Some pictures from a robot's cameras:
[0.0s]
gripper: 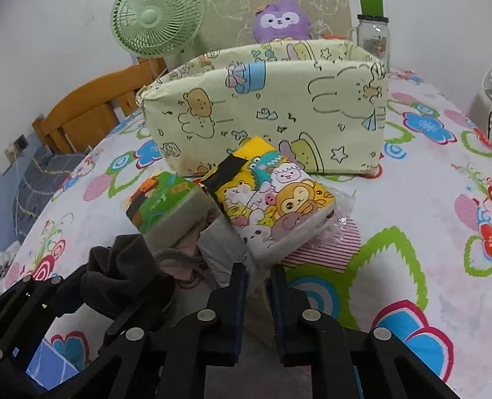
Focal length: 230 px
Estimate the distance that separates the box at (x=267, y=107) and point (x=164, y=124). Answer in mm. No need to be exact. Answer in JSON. {"estimate_mm": 86}
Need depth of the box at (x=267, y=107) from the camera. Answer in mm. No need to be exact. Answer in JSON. {"estimate_mm": 152}
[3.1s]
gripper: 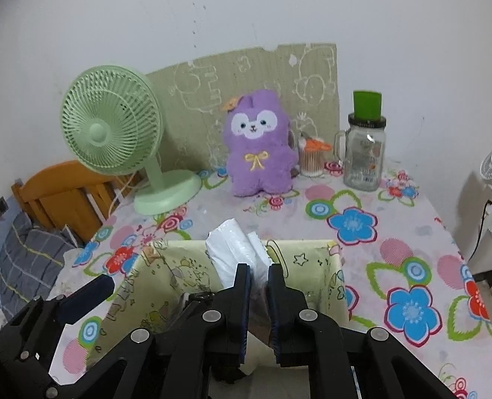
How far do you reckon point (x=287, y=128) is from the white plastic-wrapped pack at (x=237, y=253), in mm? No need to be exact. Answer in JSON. {"estimate_mm": 358}
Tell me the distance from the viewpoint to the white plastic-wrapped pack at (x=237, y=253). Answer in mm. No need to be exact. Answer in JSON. {"estimate_mm": 129}
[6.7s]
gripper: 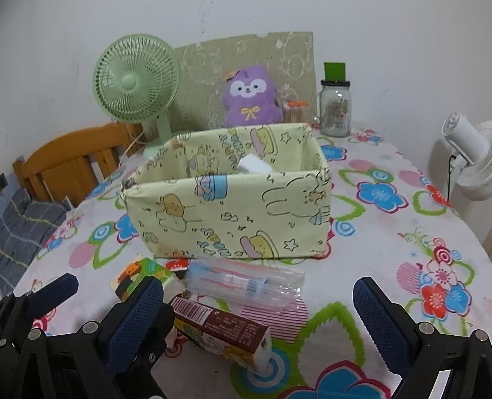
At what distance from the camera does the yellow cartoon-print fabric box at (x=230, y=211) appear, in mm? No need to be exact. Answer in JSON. {"estimate_mm": 194}
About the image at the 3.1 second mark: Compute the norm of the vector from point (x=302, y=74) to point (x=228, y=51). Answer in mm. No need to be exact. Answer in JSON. {"estimate_mm": 167}
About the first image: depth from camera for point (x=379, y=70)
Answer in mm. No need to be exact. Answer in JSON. {"estimate_mm": 113}
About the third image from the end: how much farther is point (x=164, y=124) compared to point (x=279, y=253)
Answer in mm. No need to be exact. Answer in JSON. {"estimate_mm": 63}
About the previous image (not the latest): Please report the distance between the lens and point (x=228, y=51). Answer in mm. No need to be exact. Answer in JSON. {"estimate_mm": 425}
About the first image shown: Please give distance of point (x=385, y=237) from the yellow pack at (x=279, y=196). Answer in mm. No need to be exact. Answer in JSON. {"estimate_mm": 83}
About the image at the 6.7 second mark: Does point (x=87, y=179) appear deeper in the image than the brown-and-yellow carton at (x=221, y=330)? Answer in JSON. {"estimate": true}
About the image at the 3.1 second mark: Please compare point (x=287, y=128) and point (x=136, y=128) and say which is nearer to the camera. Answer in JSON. {"estimate": "point (x=136, y=128)"}
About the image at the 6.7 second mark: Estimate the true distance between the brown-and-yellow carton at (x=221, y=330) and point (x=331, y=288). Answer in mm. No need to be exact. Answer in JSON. {"estimate_mm": 114}
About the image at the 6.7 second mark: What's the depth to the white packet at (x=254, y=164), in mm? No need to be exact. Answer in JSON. {"estimate_mm": 288}
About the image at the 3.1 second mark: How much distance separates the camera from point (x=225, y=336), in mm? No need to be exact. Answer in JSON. {"estimate_mm": 69}
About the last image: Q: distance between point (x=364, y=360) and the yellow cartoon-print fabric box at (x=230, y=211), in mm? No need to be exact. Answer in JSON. {"estimate_mm": 165}
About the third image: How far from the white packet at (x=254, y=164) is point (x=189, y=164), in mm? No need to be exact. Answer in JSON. {"estimate_mm": 109}
